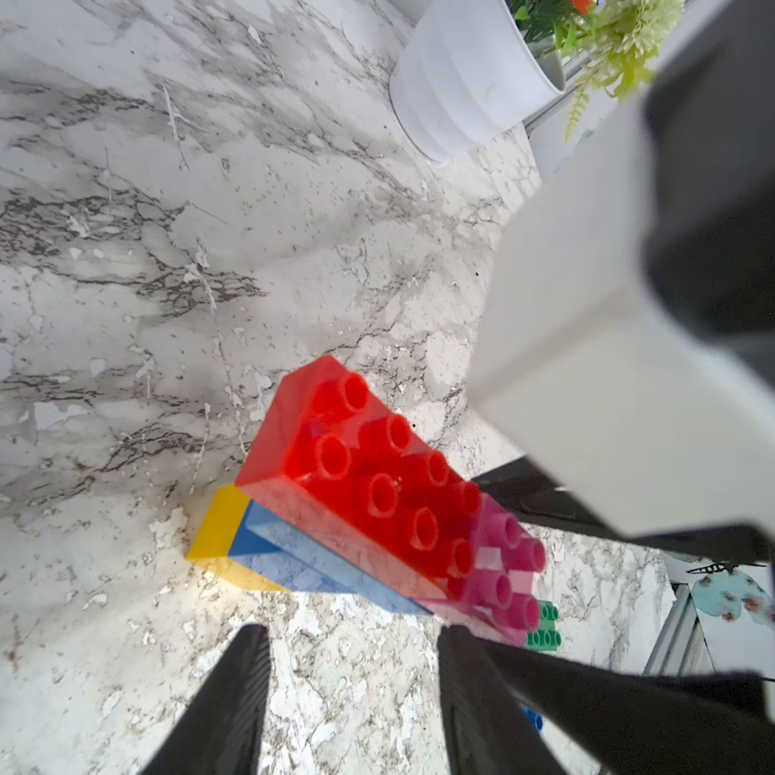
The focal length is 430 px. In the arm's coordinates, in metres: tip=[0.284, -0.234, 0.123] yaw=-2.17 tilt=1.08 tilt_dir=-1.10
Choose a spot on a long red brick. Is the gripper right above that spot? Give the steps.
Long red brick: pixel (361, 469)
Where the gripper would land: (161, 625)
Offset right in the image ≈ -0.005 m (measured in the arm's xy plane; from this camera angle, the point appears right of the landing spot)
Offset up in the image ≈ 0.033 m
Image right, in the arm's axes = (cos(yaw), sin(yaw)) = (cos(-2.17), sin(-2.17)) = (-0.564, -0.826)
Image up, in the arm's axes = (-sin(yaw), cos(yaw)) = (0.826, -0.564)
Move = offset right × image right + offset up × image up = -0.005 × (-0.564, -0.826) + 0.033 × (0.826, -0.564) = (0.030, -0.014) m
Target = tip + move = (0.284, -0.234) + (0.030, -0.014) = (0.314, -0.248) m
Length of the move = √(0.030² + (-0.014)²) = 0.033 m
Lined up (within 0.02 m)? 0.033 ≥ 0.02, so no
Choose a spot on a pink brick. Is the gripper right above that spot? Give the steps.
Pink brick: pixel (497, 571)
Where the gripper would land: (161, 625)
Offset right in the image ≈ 0.045 m
Offset up in the image ≈ 0.015 m
Image right, in the arm's axes = (cos(yaw), sin(yaw)) = (cos(-2.17), sin(-2.17)) = (-0.564, -0.826)
Image up, in the arm's axes = (-sin(yaw), cos(yaw)) = (0.826, -0.564)
Move = offset right × image right + offset up × image up = 0.045 × (-0.564, -0.826) + 0.015 × (0.826, -0.564) = (-0.013, -0.046) m
Target = tip + move = (0.284, -0.234) + (-0.013, -0.046) = (0.271, -0.280) m
Length of the move = √((-0.013)² + (-0.046)²) = 0.048 m
Lined up (within 0.02 m)? 0.048 ≥ 0.02, so no
